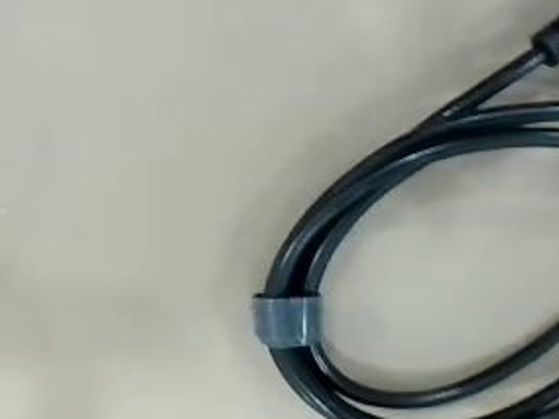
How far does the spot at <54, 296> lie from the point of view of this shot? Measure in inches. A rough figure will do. Approx. 9 inches
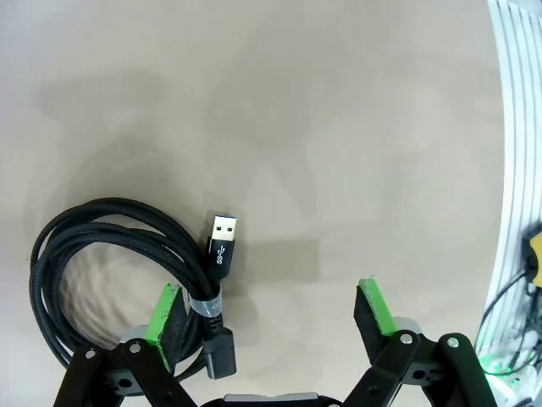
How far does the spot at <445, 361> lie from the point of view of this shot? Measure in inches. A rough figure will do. Approx. 3 inches
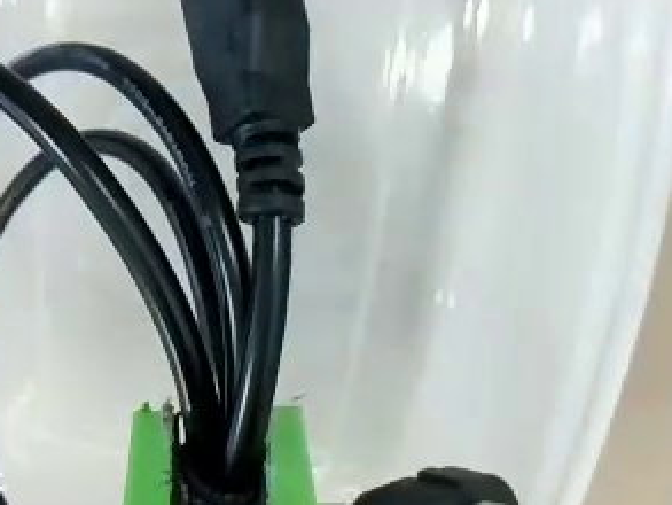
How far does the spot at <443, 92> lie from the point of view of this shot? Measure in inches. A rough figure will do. Approx. 11 inches
